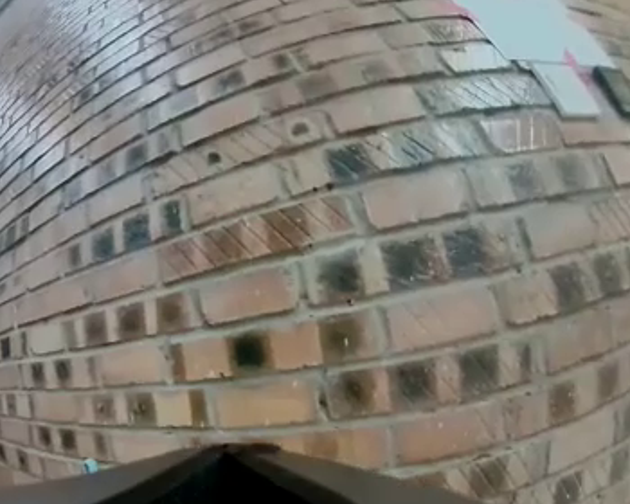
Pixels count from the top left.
The camera depth at pixel (112,357) is 28 centimetres.
The photo places pixel (366,409) at a depth of 26 centimetres.
The range from the camera to pixel (321,63) is 37 centimetres.
